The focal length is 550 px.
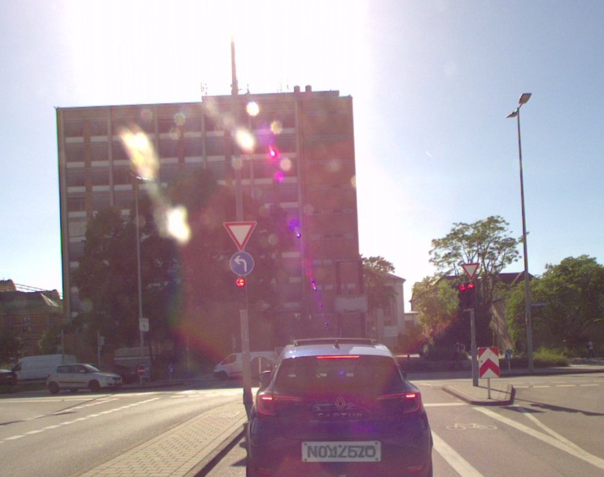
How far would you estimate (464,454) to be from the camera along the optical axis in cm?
696

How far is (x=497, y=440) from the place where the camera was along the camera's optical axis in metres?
7.99

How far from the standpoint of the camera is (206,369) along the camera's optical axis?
168ft

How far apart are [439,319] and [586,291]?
3799 cm

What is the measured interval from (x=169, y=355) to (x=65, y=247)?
2704 cm

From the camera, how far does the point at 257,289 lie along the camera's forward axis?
2163 inches

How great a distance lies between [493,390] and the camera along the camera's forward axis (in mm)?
14408

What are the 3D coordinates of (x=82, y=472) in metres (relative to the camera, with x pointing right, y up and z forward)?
(-2.56, -2.68, 6.19)

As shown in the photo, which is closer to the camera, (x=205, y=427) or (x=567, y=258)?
(x=205, y=427)

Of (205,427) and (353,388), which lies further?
(205,427)

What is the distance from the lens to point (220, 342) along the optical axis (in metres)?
56.8

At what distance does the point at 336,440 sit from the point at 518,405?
8933 mm

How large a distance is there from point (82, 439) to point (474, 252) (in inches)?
2646

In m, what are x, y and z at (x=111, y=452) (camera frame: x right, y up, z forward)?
(-2.82, -3.13, 7.91)

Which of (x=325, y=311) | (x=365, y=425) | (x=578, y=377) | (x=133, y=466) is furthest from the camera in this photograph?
(x=325, y=311)

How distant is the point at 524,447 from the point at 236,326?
47723 millimetres

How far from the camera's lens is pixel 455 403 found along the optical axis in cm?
1295

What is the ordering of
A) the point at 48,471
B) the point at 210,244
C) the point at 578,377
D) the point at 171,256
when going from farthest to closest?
1. the point at 210,244
2. the point at 171,256
3. the point at 578,377
4. the point at 48,471

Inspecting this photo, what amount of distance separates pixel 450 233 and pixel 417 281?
1241 cm

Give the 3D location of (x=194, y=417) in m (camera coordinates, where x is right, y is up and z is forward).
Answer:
(-2.15, -3.55, 10.80)

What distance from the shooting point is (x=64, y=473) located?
6.66m

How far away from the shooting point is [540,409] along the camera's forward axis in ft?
37.1

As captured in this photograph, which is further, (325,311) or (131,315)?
(325,311)
